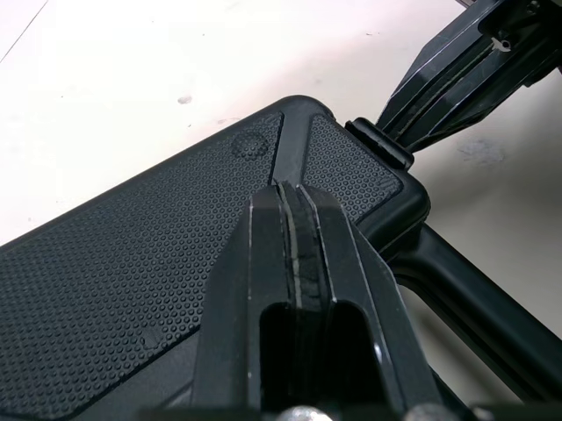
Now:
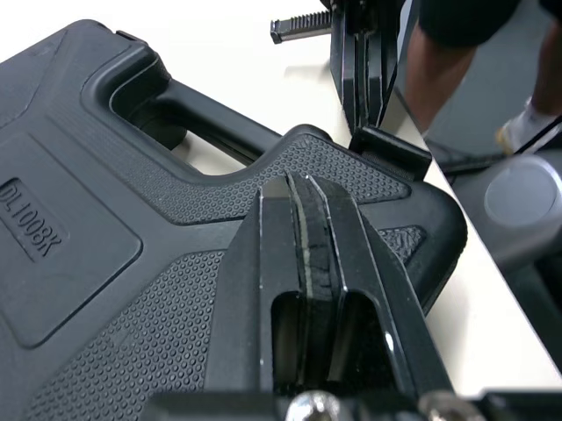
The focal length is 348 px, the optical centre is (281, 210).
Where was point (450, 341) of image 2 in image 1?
out of view
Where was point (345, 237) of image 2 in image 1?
on the gripper
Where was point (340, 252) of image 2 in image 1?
on the gripper
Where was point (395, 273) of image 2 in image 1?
on the gripper
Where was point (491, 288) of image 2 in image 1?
out of view
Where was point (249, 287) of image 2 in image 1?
on the gripper
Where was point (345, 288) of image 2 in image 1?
on the gripper
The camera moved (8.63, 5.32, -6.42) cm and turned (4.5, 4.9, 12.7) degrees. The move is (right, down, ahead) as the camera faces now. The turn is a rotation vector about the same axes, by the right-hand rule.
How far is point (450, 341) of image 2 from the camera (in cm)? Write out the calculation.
Match in image 1: out of view, so can't triangulate
Depth ≈ 13.5 cm
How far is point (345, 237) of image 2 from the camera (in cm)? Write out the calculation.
Match in image 1: it moves with the camera, so can't triangulate
Depth ≈ 6.5 cm
